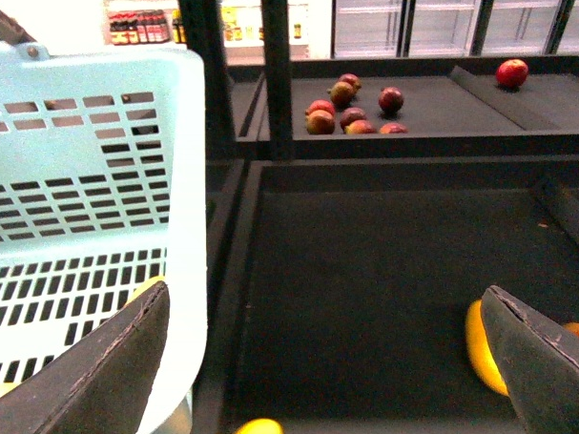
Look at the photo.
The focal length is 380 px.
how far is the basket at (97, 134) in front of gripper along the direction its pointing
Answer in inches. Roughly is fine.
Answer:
10 in
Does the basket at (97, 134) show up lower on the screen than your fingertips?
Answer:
No
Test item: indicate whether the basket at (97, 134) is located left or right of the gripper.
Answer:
Left
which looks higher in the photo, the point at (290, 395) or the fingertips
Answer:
The fingertips
